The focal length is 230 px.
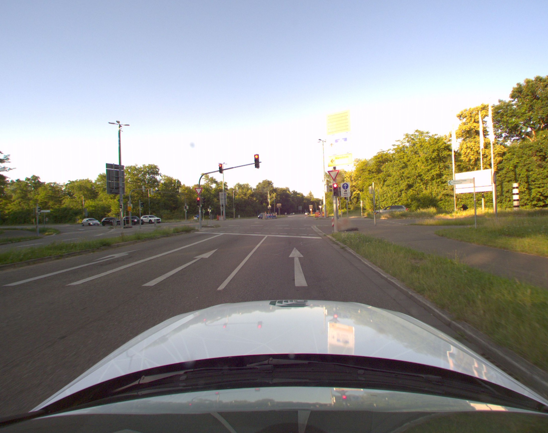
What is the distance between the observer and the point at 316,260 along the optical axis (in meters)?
7.07

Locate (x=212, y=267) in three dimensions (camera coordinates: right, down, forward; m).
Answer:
(-1.71, 1.39, 6.67)

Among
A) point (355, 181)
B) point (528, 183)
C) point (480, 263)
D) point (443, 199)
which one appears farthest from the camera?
point (355, 181)

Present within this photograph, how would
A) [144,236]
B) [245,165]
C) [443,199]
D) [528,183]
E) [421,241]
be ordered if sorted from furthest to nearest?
[443,199], [528,183], [245,165], [144,236], [421,241]

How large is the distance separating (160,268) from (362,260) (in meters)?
5.72

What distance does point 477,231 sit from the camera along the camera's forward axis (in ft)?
33.2

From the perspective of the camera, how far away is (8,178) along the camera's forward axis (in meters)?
50.8

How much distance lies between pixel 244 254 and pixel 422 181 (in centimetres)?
5452

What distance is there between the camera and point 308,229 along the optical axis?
58.8 feet

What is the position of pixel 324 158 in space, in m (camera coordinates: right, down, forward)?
(3.24, -3.65, 14.79)

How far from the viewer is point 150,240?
13.7 m

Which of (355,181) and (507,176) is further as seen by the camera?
(355,181)

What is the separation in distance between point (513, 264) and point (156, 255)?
1036 centimetres

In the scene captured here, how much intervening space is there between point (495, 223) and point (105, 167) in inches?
1600

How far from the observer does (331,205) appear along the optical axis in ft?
227

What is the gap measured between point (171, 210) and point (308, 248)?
8076 cm

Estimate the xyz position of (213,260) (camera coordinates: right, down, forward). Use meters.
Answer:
(-1.94, 1.37, 7.68)

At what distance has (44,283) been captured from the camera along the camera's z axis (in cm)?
551

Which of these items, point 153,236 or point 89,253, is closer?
point 89,253

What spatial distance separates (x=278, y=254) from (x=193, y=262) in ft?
9.11

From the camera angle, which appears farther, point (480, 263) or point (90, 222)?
point (90, 222)

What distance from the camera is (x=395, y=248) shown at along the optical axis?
714 centimetres

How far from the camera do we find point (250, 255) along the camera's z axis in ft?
26.9
